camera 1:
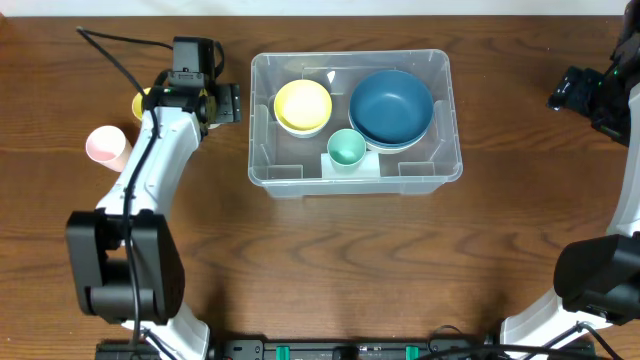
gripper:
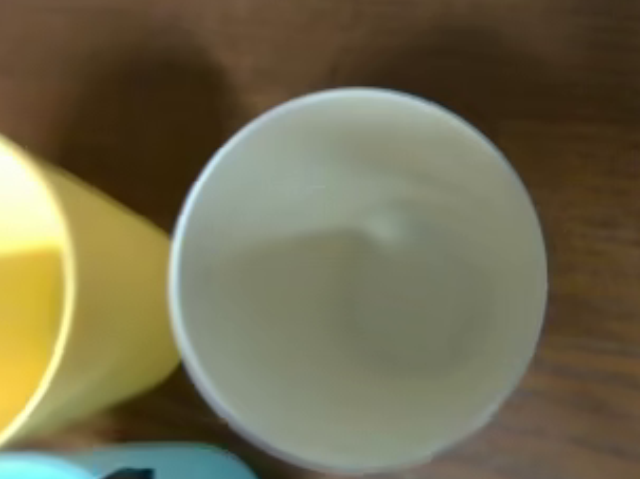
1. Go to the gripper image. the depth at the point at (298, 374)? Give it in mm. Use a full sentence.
From where the picture was taken, the point at (298, 374) is about 162 millimetres away.
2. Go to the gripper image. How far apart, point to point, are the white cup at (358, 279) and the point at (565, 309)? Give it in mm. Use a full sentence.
Taking depth into account, the white cup at (358, 279) and the point at (565, 309) are 67 millimetres apart.
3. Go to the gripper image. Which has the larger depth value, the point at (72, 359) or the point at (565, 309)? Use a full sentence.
Comparing the point at (565, 309) and the point at (72, 359), the more distant object is the point at (565, 309).
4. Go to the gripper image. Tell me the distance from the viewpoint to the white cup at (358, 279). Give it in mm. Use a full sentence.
In camera coordinates, the white cup at (358, 279) has a depth of 226 millimetres.
